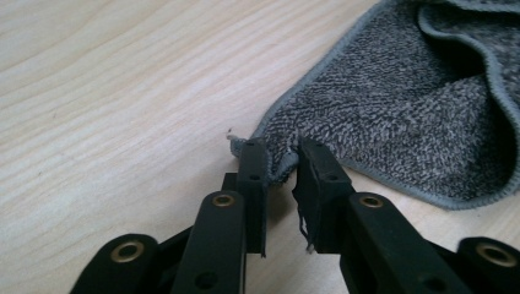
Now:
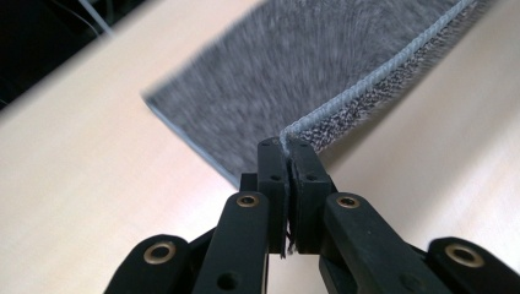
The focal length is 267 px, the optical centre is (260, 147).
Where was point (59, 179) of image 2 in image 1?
out of view
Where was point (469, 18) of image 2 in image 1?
out of view
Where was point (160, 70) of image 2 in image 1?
out of view
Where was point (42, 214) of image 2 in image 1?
out of view
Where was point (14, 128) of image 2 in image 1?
out of view
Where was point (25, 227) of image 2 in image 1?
out of view
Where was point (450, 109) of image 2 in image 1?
out of view
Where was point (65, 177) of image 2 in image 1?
out of view
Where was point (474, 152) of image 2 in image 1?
out of view
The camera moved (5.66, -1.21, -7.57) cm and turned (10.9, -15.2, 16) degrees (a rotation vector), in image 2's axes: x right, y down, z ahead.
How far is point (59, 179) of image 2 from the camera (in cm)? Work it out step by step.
In image 1: out of view, so can't triangulate
Depth by eye: about 25.1 cm
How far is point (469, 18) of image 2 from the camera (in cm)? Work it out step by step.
In image 1: out of view, so can't triangulate
Depth by eye: about 20.9 cm
